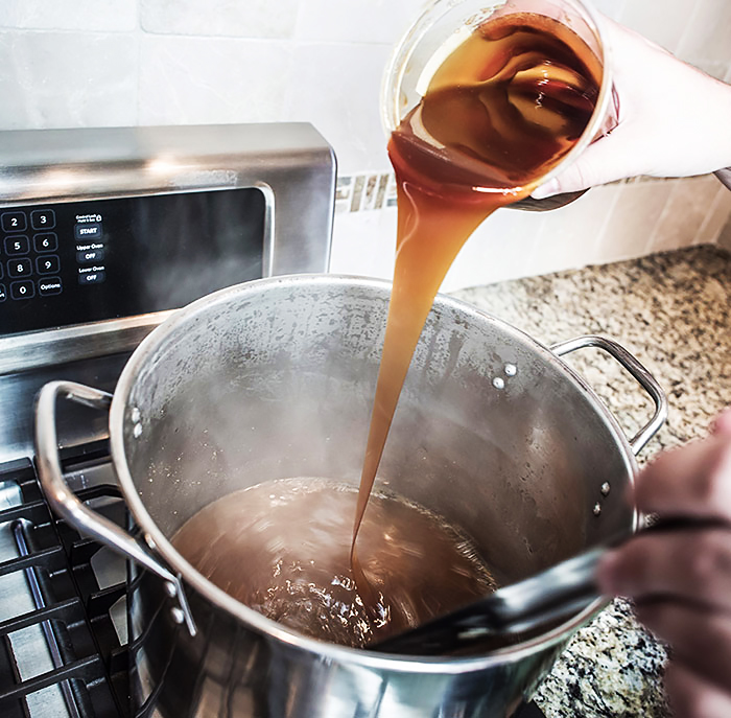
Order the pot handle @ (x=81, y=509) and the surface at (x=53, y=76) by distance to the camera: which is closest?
The pot handle @ (x=81, y=509).
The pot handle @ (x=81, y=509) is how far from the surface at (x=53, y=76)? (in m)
About 0.367 m.
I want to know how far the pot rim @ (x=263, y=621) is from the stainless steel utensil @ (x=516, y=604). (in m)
About 0.138 m.
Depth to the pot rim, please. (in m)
About 0.620 m.
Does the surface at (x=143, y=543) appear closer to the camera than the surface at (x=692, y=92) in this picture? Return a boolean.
True
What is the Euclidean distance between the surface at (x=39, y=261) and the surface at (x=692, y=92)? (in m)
About 0.521 m.
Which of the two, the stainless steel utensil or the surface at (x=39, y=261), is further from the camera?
The surface at (x=39, y=261).
